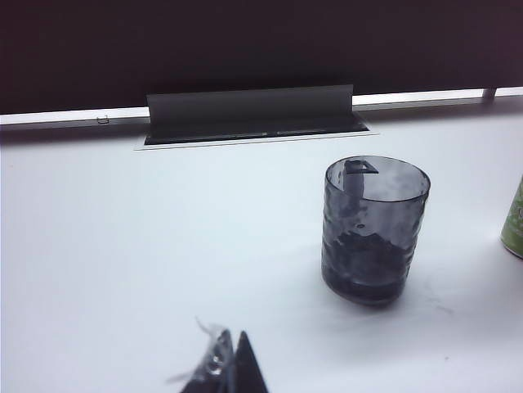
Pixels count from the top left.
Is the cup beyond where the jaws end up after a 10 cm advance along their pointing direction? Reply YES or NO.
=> YES
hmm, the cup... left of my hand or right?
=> Easy: right.
